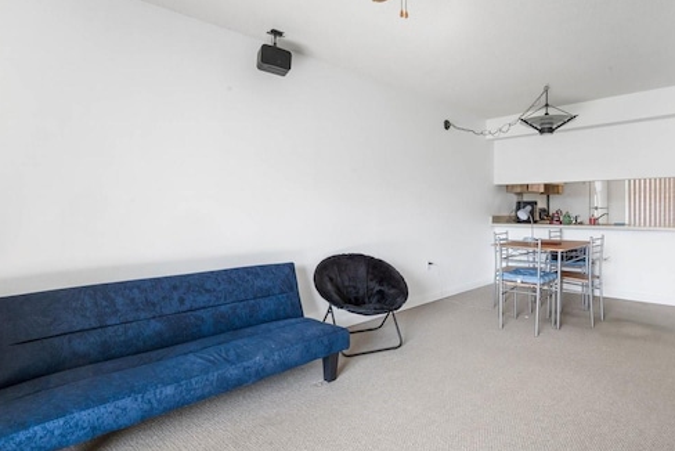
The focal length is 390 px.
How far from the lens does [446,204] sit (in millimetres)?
5004

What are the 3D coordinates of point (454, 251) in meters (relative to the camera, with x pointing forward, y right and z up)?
(5.14, 1.58, -0.34)

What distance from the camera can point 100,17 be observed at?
2600 mm

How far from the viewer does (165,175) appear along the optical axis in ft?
9.36

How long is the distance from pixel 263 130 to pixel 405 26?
4.59ft

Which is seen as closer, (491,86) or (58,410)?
(58,410)

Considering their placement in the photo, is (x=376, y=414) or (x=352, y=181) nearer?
(x=376, y=414)

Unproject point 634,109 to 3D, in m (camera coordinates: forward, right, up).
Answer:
(4.23, 3.45, 1.35)

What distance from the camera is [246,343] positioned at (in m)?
2.41

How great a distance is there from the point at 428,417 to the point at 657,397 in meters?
1.47

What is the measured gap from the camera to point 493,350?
3179 mm

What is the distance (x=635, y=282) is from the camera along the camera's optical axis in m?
4.60

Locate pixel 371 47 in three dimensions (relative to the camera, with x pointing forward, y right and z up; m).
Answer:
(3.36, 0.30, 1.54)

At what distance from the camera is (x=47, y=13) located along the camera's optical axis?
2.45 m

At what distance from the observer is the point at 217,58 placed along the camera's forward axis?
3.07 metres

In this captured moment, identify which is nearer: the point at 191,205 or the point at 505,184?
the point at 191,205

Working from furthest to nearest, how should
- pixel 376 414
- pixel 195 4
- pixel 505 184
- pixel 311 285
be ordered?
pixel 505 184 → pixel 311 285 → pixel 195 4 → pixel 376 414

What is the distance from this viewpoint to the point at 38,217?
7.98 feet

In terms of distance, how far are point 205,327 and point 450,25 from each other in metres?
2.77

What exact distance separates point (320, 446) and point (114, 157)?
7.06ft

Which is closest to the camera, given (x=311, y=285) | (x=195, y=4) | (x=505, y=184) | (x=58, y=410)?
(x=58, y=410)

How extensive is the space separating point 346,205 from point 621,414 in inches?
106

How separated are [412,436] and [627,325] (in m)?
2.94
